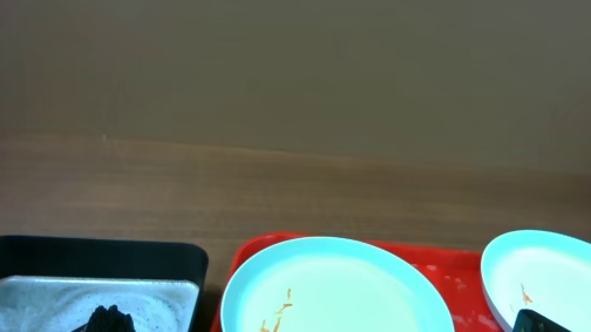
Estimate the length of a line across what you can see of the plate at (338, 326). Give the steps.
True size ~ 17.9 cm
Edge pixels: (222, 322), (452, 322)
Apparent size = 452 - 222 = 230 px
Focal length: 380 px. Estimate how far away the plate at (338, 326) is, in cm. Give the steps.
Distance from the camera = focal length * true size / apparent size = 380 * 17.9 / 230 = 29.6 cm
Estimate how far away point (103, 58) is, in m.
0.514
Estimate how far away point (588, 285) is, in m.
0.383
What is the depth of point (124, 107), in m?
0.551
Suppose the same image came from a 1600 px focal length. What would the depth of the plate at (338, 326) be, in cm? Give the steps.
Distance from the camera = focal length * true size / apparent size = 1600 * 17.9 / 230 = 124.5 cm
